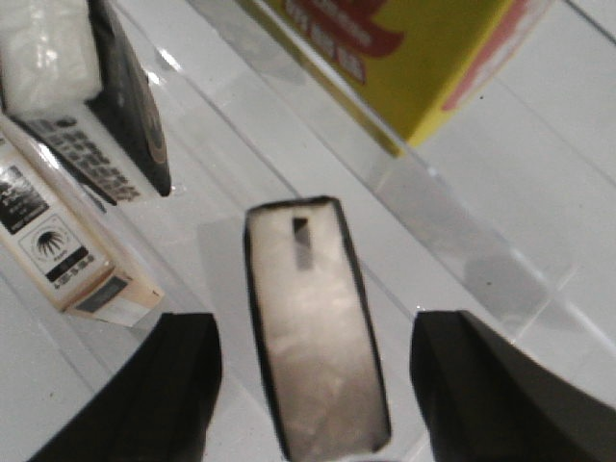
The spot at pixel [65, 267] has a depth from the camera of 16.0 cm.
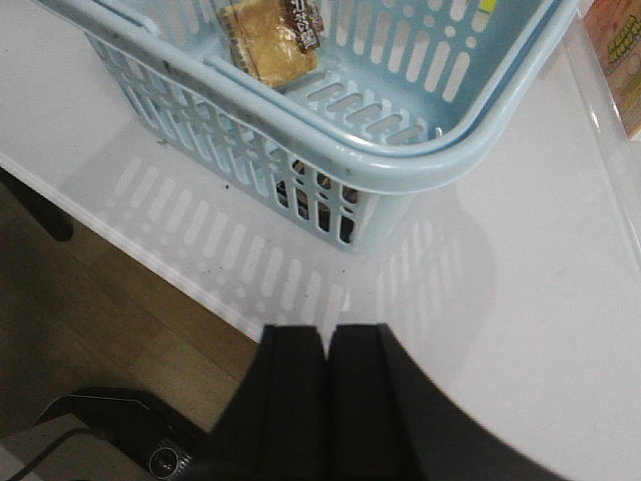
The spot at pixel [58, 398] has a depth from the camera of 109.5 cm.
